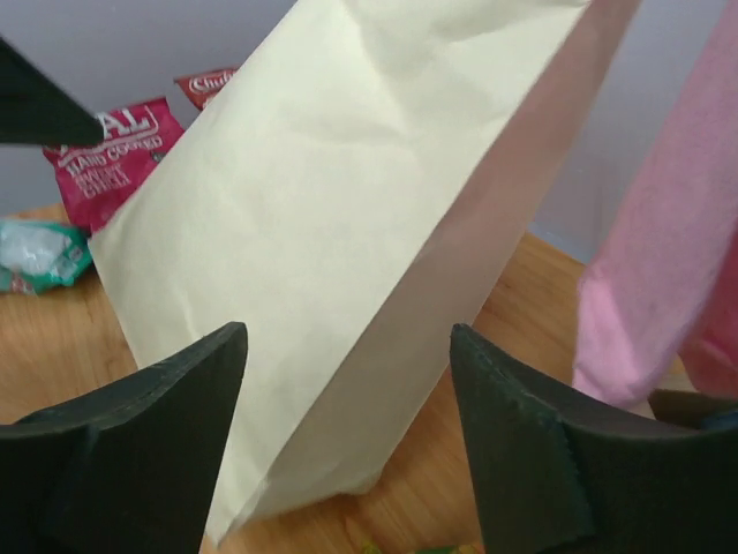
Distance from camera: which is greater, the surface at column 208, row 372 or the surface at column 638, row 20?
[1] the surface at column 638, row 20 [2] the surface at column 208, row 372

1

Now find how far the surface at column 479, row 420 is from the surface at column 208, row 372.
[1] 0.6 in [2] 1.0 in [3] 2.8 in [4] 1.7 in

3

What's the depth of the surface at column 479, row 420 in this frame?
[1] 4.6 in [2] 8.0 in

1

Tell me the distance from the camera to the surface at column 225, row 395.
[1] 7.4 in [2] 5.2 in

2

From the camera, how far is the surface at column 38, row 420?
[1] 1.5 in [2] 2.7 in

2

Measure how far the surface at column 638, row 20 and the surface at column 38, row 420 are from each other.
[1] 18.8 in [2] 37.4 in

1

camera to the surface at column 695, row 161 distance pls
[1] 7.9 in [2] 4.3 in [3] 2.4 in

2

